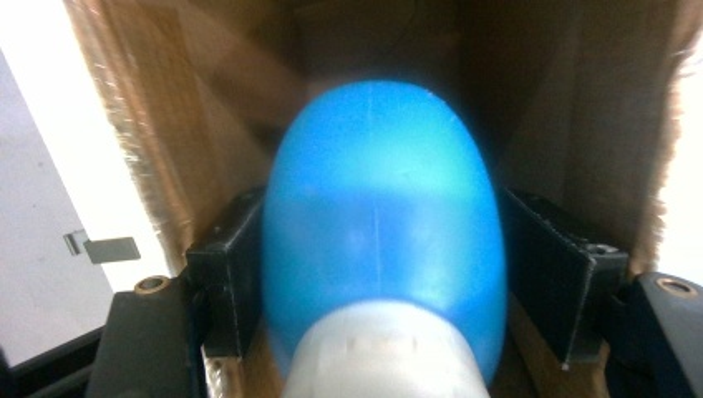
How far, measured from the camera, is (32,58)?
0.782ft

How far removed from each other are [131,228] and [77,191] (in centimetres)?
4.8

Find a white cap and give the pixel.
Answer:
(382, 352)

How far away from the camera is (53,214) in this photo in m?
1.04

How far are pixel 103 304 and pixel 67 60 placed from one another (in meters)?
1.18

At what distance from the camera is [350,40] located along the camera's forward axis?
0.675 ft

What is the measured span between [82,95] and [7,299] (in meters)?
1.38

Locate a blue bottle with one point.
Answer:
(385, 216)

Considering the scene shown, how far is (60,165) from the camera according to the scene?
0.27 metres

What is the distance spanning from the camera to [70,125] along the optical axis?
255 mm

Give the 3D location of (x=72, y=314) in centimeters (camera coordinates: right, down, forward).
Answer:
(-91.7, 37.7, 117.0)

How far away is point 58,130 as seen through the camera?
25.7 centimetres

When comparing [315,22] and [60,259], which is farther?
[60,259]

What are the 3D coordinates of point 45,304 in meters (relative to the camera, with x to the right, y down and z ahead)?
(-0.999, 0.343, 1.165)

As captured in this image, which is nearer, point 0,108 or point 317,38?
point 317,38

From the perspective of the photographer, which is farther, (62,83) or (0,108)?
(0,108)

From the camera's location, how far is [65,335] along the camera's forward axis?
1.20 meters

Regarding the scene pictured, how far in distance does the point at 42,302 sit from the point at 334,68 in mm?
1441

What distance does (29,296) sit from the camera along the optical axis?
1159mm
